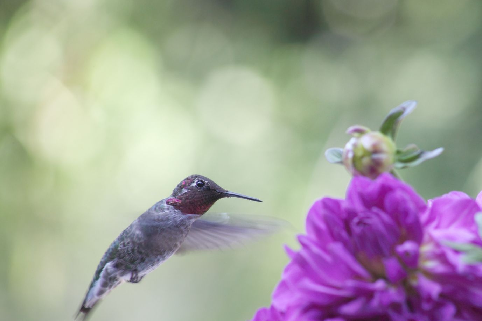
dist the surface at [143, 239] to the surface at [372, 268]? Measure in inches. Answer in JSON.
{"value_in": 7}
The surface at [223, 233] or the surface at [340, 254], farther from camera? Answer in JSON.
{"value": "surface at [223, 233]"}
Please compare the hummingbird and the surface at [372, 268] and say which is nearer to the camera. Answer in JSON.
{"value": "surface at [372, 268]"}
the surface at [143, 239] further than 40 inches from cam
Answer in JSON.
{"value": false}
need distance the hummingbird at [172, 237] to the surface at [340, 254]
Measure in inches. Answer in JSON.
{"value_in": 7}
